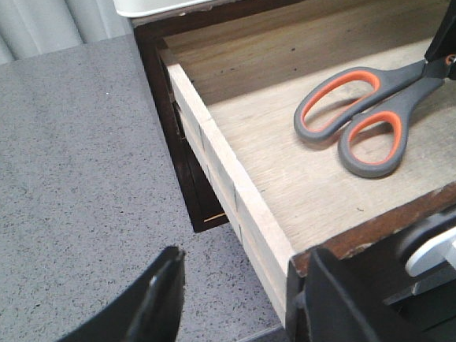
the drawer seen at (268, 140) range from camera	0.285 m
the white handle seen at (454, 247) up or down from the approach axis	down
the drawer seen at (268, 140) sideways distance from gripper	0.020 m right
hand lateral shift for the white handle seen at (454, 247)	0.091 m right
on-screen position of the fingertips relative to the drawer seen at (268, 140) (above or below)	below
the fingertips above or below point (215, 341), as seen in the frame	above
